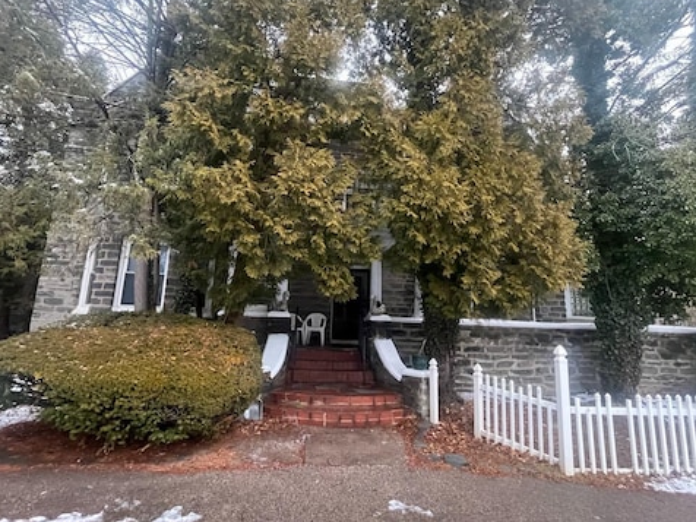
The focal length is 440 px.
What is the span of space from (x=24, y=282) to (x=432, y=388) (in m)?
15.4

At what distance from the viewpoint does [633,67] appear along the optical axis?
8446 millimetres

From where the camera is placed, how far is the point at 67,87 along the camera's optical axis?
21.0 feet

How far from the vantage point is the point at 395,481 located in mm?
4628

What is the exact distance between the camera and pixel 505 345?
9.30 m

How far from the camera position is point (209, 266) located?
687cm

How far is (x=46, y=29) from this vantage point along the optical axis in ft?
20.9

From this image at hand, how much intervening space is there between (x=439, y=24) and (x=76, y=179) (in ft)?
17.8

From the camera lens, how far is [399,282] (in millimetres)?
10552

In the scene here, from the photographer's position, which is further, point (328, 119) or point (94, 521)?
point (328, 119)

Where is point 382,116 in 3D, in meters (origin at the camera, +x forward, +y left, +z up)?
(6.01, -0.47, 2.00)

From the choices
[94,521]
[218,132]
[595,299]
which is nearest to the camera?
[94,521]

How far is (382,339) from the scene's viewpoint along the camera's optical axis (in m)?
8.64

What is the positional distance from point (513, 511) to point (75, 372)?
462 centimetres

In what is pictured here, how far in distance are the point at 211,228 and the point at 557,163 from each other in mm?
5060

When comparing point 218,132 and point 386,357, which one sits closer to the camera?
point 218,132

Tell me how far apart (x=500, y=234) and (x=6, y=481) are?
601 centimetres

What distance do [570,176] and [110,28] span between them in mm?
7848

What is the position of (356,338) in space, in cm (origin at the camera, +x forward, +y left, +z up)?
(1127, -20, -194)

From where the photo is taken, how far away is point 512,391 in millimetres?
5825

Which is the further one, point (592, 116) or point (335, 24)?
point (592, 116)

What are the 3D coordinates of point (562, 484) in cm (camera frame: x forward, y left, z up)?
(481, -228, -237)

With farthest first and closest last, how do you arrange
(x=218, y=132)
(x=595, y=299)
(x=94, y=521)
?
(x=595, y=299) > (x=218, y=132) > (x=94, y=521)
